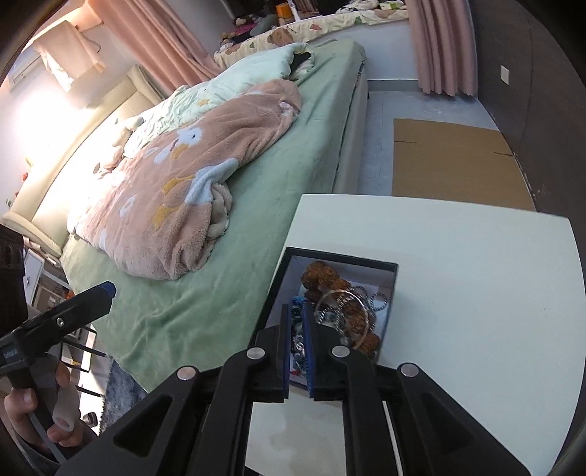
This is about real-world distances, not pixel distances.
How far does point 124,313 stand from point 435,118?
157.3 centimetres

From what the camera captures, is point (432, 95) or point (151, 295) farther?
point (432, 95)

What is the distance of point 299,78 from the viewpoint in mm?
609

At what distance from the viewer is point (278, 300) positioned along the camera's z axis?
20.7 centimetres

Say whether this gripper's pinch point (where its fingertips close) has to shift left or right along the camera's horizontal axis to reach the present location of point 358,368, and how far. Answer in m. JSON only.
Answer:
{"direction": "right", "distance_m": 0.022}

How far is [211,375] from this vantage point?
0.231 ft

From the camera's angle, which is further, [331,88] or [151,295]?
[331,88]

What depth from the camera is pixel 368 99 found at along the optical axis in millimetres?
1223

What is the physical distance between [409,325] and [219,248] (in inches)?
11.18

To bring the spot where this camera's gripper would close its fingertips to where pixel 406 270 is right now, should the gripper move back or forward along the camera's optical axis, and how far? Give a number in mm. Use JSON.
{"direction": "forward", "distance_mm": 90}

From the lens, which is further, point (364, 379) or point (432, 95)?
point (432, 95)

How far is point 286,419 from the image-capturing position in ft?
0.602

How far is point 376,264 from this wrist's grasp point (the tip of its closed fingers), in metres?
0.089

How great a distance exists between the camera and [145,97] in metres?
1.517

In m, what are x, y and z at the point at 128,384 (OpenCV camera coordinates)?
(-0.338, 0.274, 0.307)

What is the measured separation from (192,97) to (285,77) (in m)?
0.550

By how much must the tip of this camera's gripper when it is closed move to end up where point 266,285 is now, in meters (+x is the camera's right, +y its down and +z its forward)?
(-0.035, 0.007, 0.155)

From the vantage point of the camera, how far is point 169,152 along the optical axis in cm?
44.5

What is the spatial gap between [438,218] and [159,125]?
49.32 inches

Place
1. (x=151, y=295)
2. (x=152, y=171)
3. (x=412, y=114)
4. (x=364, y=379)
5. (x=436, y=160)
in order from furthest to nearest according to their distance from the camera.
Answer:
(x=412, y=114) → (x=436, y=160) → (x=152, y=171) → (x=151, y=295) → (x=364, y=379)

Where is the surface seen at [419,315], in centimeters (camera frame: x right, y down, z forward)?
(12.6, 6.4, 19.2)

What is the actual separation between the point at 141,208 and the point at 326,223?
1.150 feet

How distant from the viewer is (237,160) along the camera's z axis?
388 millimetres

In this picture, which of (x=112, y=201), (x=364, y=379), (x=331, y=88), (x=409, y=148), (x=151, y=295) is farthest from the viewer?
(x=409, y=148)

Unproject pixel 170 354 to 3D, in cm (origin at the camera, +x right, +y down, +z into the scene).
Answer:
(-18.1, 15.3, 27.3)

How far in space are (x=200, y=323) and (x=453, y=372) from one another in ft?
1.019

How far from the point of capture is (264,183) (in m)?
0.379
